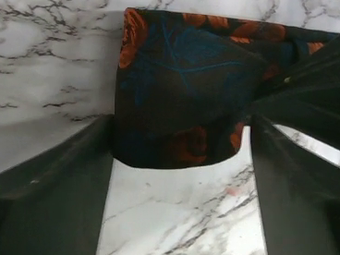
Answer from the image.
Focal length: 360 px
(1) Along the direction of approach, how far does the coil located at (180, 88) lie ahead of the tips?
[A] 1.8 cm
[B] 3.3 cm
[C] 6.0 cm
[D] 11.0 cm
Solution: [A]
